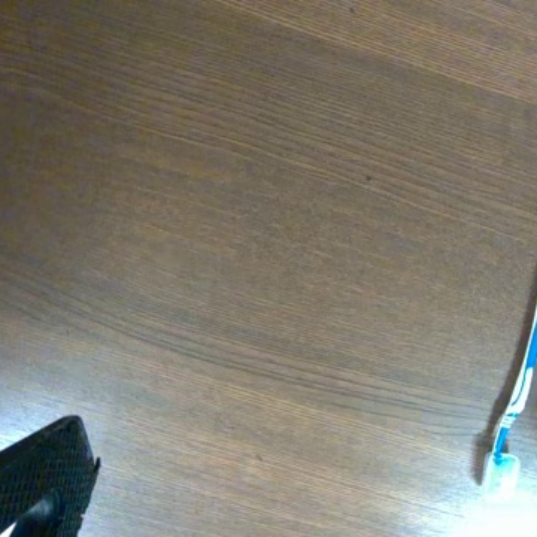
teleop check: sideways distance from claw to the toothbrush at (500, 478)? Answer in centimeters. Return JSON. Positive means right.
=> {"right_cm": 13.8}
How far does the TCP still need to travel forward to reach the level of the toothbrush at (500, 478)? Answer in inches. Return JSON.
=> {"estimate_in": 8.0}
